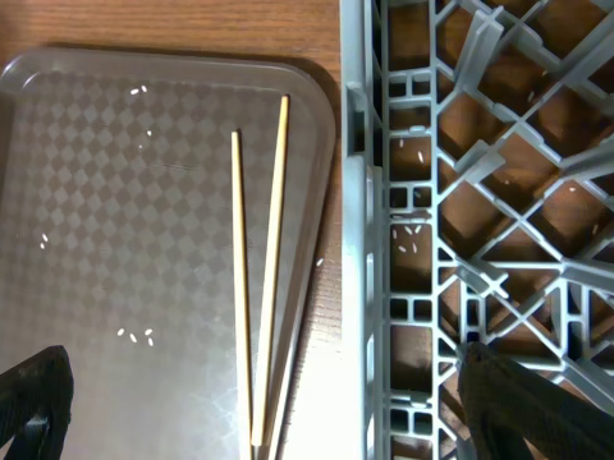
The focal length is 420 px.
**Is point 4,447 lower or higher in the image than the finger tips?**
lower

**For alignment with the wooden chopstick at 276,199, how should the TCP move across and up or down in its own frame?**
right by 0.004 m, down by 0.029 m

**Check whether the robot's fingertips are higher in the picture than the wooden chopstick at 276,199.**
no

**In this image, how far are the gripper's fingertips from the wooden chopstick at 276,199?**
approx 0.195 m

